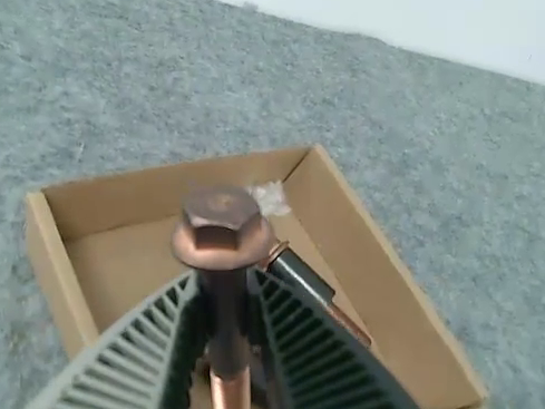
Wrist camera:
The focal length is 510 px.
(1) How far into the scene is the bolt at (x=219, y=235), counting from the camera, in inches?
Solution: The depth is 4.0 inches.
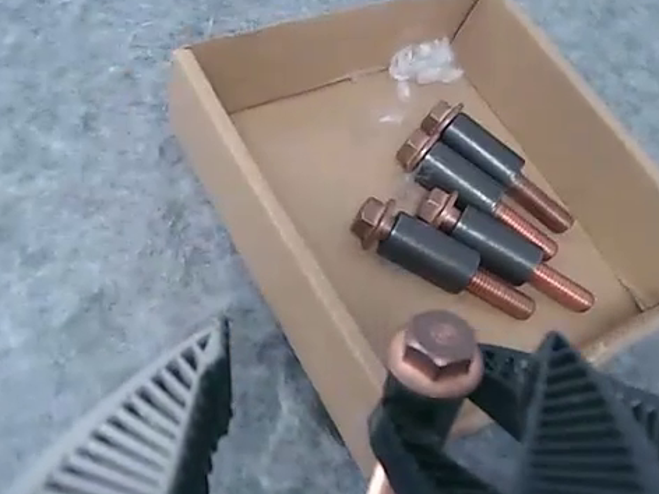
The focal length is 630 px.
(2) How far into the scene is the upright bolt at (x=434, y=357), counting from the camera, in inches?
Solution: The depth is 4.8 inches.
